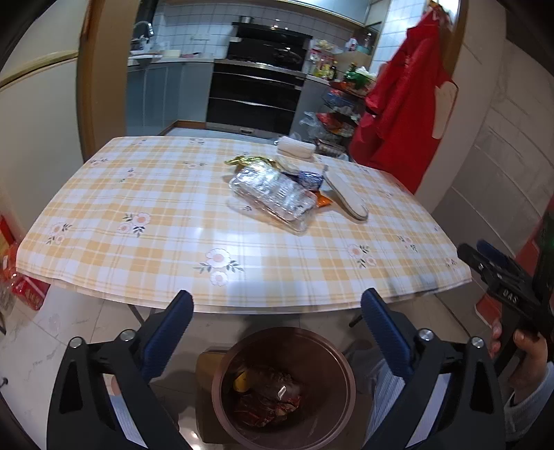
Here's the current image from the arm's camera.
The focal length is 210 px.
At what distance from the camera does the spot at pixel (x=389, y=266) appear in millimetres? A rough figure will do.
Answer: It's about 408 mm away.
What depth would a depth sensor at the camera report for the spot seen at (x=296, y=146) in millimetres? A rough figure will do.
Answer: The spot seen at (x=296, y=146) sits about 676 mm away.
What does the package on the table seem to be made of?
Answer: Clear plastic
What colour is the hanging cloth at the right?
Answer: The hanging cloth is red.
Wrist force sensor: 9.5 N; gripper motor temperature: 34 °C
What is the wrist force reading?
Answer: The wrist force sensor reads 9.5 N.
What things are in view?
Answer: In view are a table with a checked cloth, a clear plastic package, a round brown bin, a hanging red garment, kitchen cabinets, a black oven and black gripper fingers.
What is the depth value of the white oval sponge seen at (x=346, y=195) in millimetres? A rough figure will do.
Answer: 503 mm or so.
